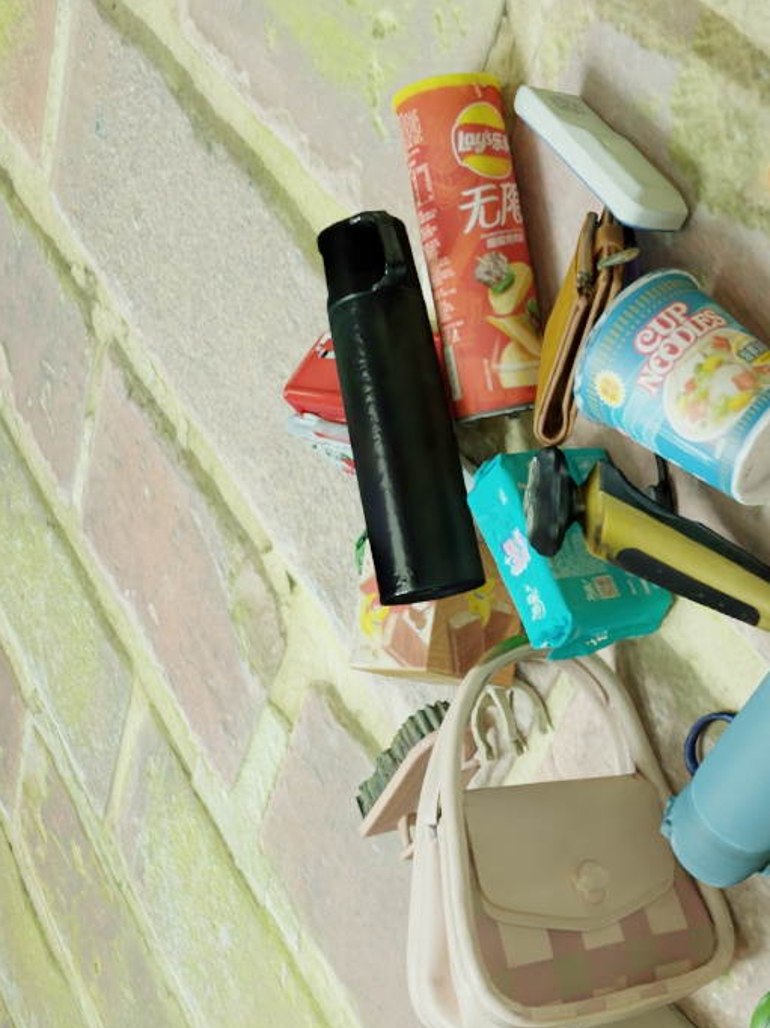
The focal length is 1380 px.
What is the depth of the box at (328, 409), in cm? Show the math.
Edges: (309, 348), (468, 488)
True size across the line of sight ≈ 15.6 cm
Size in pixels = sqrt((468 - 309)^2 + (488 - 348)^2) = 212 px
Distance from the camera = focal length * true size / size in pixels = 1380 * 15.6 / 212 = 101.5 cm
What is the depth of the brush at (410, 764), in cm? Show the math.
Edges: (447, 711), (360, 821)
True size across the line of sight ≈ 10.7 cm
Size in pixels = sqrt((447 - 360)^2 + (821 - 711)^2) = 140 px
Distance from the camera = focal length * true size / size in pixels = 1380 * 10.7 / 140 = 105.5 cm
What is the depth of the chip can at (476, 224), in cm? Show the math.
Edges: (441, 74), (510, 412)
True size across the line of sight ≈ 22.2 cm
Size in pixels = sqrt((510 - 441)^2 + (412 - 74)^2) = 345 px
Distance from the camera = focal length * true size / size in pixels = 1380 * 22.2 / 345 = 88.8 cm
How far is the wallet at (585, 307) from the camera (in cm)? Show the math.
Edges: (617, 219), (536, 439)
True size across the line of sight ≈ 13.5 cm
Size in pixels = sqrt((617 - 536)^2 + (439 - 219)^2) = 234 px
Distance from the camera = focal length * true size / size in pixels = 1380 * 13.5 / 234 = 79.6 cm
